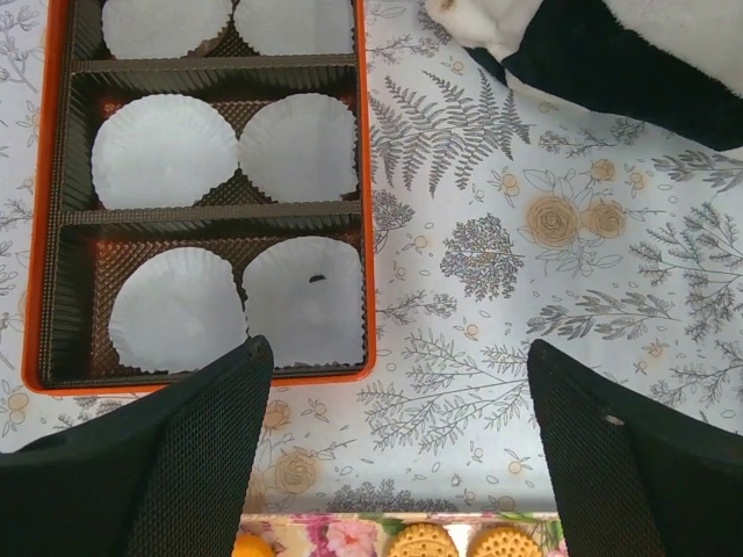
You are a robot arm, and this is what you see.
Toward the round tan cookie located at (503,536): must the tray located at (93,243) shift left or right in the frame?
Right
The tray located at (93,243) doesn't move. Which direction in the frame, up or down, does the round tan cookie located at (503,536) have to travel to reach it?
Up
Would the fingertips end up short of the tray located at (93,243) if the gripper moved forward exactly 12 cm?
Yes
